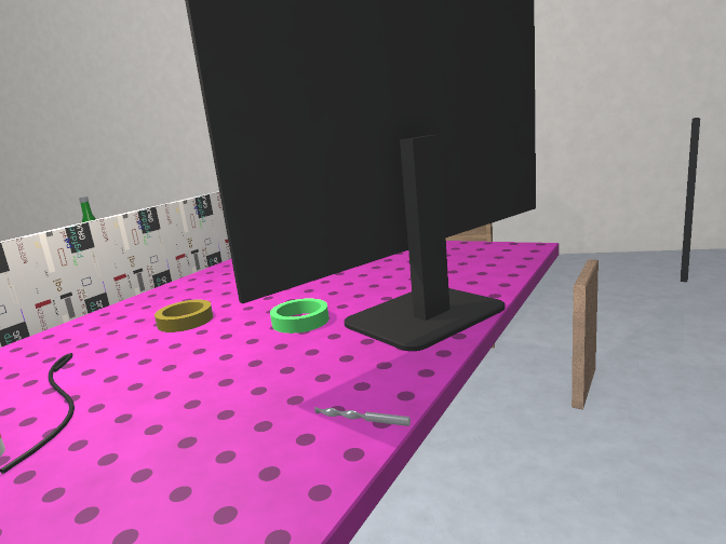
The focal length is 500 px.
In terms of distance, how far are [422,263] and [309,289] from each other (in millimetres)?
332

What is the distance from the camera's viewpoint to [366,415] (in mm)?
535

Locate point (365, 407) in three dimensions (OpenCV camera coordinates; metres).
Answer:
(0.003, 0.154, 0.566)

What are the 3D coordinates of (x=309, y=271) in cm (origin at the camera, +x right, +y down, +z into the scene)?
(-7.0, 0.0, 64.8)

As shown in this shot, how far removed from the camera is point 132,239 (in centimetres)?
108.2

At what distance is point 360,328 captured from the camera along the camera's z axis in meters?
0.765

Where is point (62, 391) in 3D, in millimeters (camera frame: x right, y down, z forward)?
(-415, 165, 656)

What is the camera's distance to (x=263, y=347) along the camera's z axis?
75.4 cm

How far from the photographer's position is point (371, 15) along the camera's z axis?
2.132 feet

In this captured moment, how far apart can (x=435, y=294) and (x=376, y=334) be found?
0.114 metres

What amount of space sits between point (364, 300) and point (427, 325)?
0.620 feet

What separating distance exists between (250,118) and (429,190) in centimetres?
28.7

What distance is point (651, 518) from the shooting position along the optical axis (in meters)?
1.246

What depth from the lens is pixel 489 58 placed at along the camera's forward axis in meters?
0.812

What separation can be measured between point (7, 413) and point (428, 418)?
0.545 metres

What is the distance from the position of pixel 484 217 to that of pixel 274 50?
17.97 inches

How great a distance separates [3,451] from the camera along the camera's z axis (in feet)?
1.757

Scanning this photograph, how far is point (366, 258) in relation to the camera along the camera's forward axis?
2.324 feet
